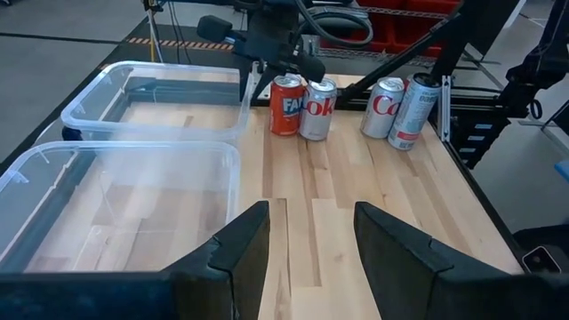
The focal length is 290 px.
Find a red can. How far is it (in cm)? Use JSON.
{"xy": [287, 89], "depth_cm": 54.5}
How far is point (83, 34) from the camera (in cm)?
290.1
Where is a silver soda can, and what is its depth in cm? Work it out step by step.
Position in the image: (318, 102)
Edge pixels: (311, 138), (324, 78)
Span in pixels = sqrt((324 - 311)^2 + (138 - 78)^2) = 61 px
Actual span: about 12.6 cm
Distance = focal length * actual span / span in pixels = 290 * 12.6 / 61 = 59.9 cm
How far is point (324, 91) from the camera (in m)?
0.547
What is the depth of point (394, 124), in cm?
60.9
